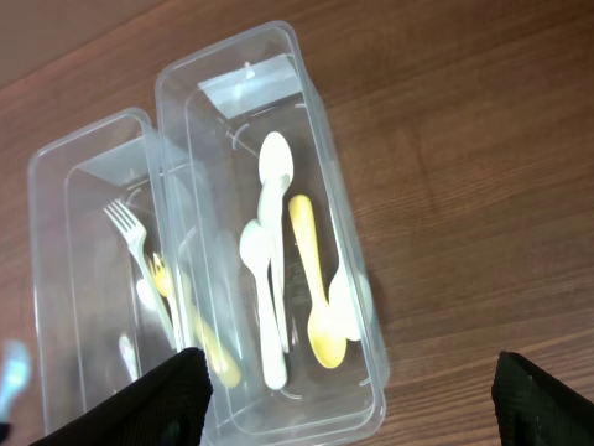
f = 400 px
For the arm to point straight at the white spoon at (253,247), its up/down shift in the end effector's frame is 11.3 cm down.
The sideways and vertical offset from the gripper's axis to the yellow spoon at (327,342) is 2.1 cm to the left and 16.8 cm down.
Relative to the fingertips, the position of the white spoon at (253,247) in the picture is higher.
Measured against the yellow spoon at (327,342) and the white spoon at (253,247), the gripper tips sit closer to the yellow spoon.
